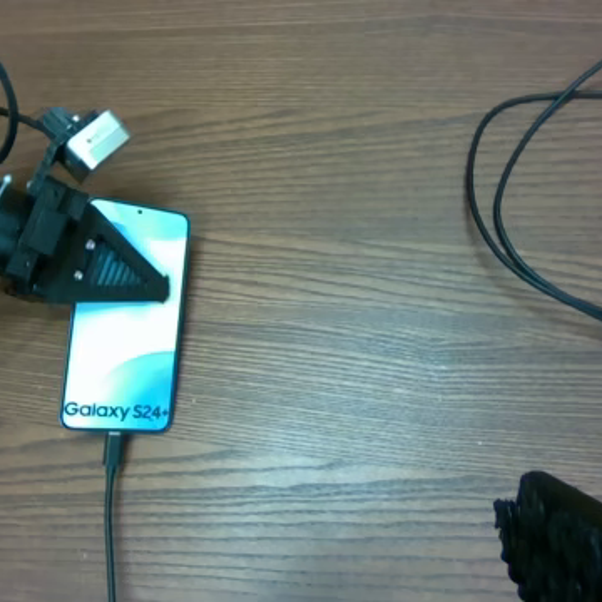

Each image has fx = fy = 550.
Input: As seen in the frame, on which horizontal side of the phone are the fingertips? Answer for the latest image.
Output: right
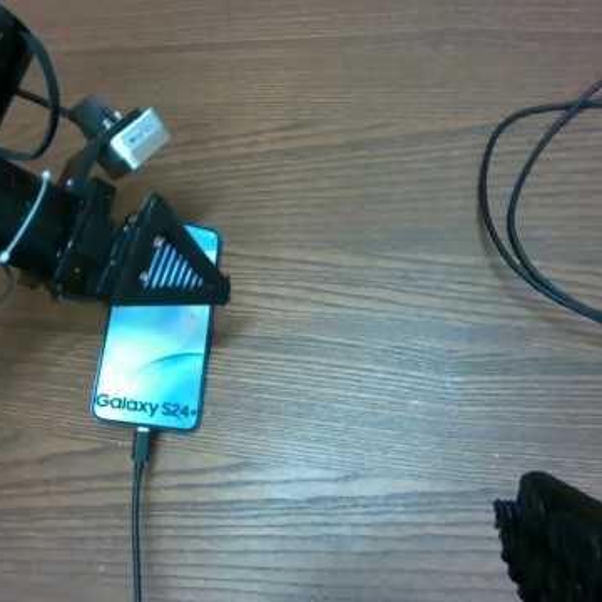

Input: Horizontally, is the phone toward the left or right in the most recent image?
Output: left
